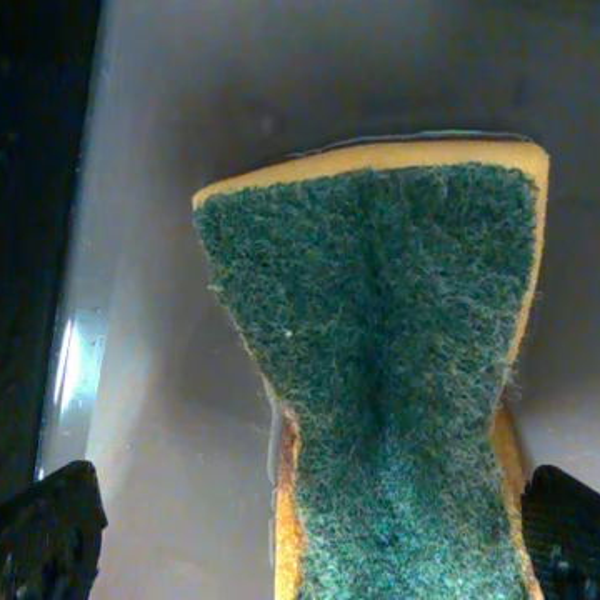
fingertip-to-green-and-yellow sponge located at (385, 349) displacement: right by 1 cm, up by 3 cm, forward by 0 cm
